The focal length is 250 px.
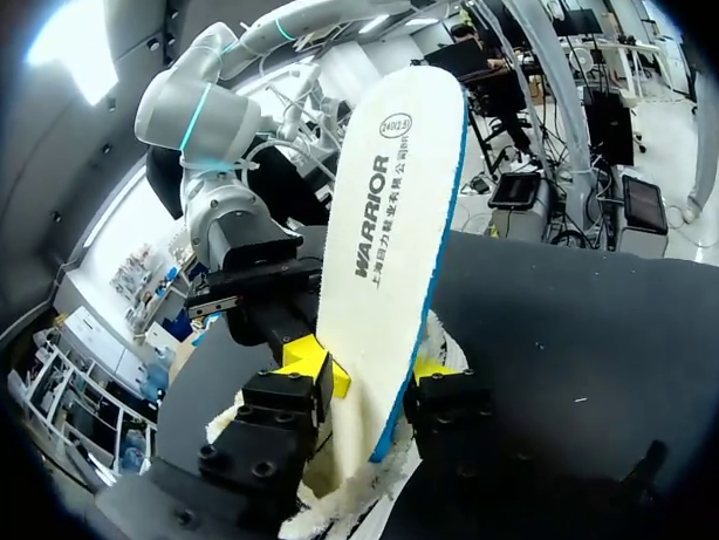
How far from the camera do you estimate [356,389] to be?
114 millimetres

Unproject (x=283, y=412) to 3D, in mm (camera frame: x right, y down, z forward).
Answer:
(-25, 47, 69)

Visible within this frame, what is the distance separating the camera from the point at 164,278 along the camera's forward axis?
342.1 centimetres

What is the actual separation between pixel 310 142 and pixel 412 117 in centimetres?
196.8

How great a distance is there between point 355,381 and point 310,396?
1.73 inches

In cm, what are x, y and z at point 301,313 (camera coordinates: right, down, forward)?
(-3.8, 2.9, 15.9)

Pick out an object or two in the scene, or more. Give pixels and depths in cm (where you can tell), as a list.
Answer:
- insole (389, 223): 10.8 cm
- shoe (341, 504)

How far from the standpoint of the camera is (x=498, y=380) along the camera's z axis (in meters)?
0.137

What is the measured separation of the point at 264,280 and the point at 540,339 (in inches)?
7.87

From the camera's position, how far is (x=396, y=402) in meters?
0.093

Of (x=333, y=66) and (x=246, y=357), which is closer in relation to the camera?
(x=246, y=357)

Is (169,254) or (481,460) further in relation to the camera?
(169,254)

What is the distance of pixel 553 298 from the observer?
146 millimetres

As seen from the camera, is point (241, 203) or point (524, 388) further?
point (241, 203)

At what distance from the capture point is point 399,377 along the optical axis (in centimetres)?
9.2

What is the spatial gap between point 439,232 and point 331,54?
20.416 ft

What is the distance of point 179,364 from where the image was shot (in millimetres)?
1131

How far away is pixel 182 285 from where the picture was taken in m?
3.398
